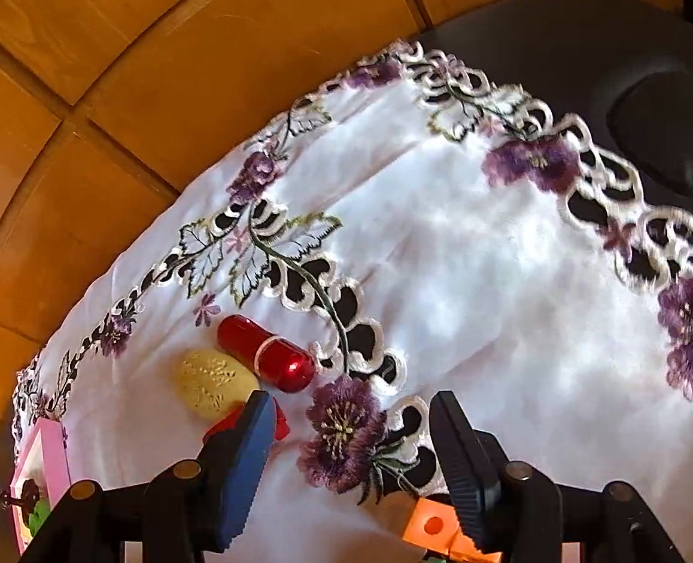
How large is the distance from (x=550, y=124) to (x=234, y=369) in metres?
0.252

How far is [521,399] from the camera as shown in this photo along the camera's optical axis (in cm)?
14.3

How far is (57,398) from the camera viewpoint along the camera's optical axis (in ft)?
1.109

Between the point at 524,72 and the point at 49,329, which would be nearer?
the point at 524,72

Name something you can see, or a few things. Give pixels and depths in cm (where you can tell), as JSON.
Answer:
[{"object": "dark table", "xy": [659, 63]}, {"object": "orange block", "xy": [431, 525], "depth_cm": 11.6}]

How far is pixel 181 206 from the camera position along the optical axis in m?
0.358

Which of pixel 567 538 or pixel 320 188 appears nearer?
pixel 567 538

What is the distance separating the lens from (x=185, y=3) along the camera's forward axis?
0.876ft

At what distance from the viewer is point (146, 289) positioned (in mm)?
324

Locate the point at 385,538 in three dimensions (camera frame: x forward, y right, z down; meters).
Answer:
(0.139, 0.017, 0.118)

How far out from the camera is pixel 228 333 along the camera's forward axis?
8.54 inches

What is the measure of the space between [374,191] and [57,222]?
16.38 inches

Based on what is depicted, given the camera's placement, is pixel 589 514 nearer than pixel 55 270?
Yes

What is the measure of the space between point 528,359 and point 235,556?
0.195 metres

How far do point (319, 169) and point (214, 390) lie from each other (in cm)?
17.8

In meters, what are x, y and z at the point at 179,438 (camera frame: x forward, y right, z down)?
(0.223, -0.118, 0.109)

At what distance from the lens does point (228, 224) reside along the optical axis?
0.299 m

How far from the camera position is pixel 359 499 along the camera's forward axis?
0.154 metres
